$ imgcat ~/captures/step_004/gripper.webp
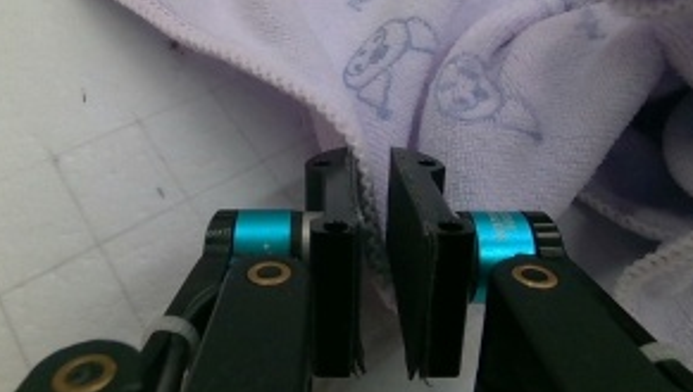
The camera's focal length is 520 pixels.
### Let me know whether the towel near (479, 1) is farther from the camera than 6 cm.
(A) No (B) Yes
(B)

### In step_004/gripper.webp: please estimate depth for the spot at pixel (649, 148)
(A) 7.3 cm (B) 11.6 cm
(B)

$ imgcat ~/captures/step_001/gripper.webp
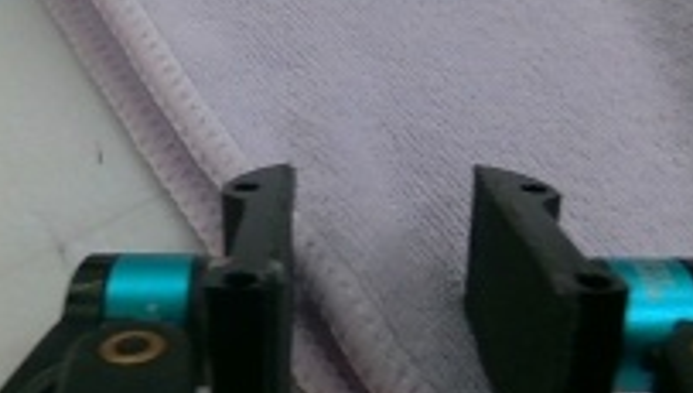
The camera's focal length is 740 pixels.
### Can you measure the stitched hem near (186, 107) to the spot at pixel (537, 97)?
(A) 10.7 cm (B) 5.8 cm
(B)

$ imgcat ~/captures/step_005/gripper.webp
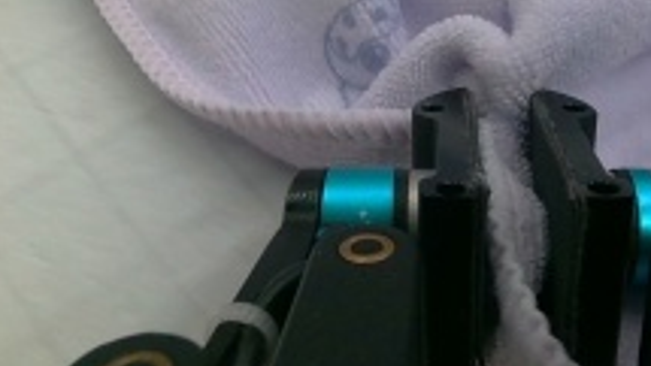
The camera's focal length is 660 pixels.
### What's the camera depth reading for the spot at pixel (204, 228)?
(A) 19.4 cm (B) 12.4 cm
(B)

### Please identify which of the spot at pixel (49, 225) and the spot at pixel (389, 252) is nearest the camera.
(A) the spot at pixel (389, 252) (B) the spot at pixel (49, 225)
(A)

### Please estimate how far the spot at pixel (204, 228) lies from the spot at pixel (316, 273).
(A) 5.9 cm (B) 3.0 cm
(A)

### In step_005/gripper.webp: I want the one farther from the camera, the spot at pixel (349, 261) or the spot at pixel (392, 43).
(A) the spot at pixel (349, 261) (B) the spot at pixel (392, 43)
(B)

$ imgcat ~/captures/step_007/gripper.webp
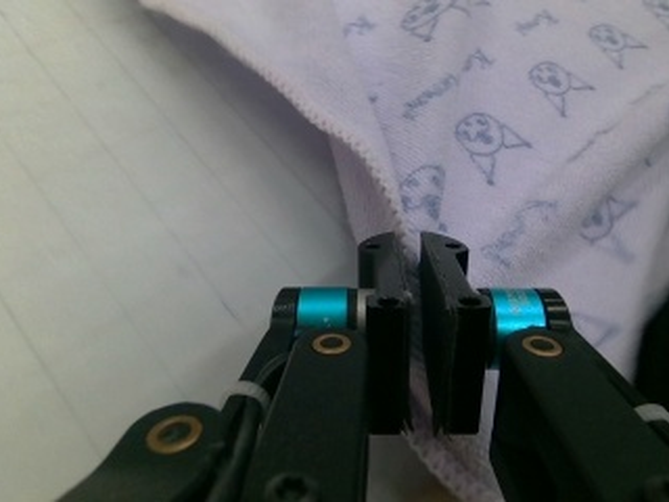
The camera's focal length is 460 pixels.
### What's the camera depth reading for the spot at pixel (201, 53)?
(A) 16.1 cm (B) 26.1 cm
(A)

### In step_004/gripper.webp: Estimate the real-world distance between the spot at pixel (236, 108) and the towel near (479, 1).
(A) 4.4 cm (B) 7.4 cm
(B)

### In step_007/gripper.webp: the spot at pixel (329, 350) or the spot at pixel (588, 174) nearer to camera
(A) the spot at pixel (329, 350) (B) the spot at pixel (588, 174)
(A)

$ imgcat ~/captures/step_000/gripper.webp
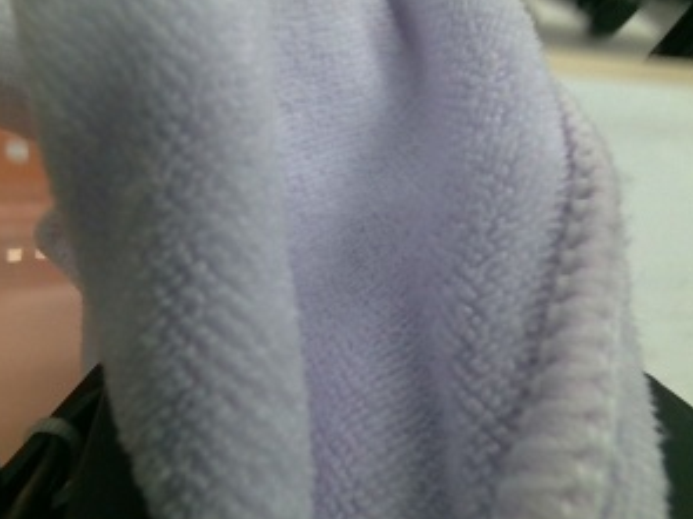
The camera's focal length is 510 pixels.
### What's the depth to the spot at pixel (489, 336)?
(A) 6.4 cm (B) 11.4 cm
(A)

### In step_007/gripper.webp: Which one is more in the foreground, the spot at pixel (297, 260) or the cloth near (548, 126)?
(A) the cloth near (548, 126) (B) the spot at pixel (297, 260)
(B)

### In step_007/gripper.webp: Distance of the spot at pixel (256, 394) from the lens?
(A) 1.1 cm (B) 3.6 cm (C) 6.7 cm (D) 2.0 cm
(C)

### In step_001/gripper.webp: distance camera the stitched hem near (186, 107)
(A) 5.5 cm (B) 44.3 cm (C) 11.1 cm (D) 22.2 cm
(C)

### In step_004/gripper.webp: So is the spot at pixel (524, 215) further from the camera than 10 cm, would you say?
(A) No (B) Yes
(A)

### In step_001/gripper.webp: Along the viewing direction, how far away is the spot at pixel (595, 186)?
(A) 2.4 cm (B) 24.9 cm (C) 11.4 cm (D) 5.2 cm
(C)

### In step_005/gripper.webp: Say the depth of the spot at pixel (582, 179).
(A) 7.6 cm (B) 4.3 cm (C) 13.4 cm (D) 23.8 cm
(A)

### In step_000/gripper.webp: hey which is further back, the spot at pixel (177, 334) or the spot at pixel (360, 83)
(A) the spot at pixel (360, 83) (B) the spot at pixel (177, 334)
(A)

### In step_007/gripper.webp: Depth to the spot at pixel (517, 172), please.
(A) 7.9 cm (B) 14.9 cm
(B)

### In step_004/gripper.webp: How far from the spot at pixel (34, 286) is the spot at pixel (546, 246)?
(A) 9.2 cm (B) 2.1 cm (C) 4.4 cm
(A)

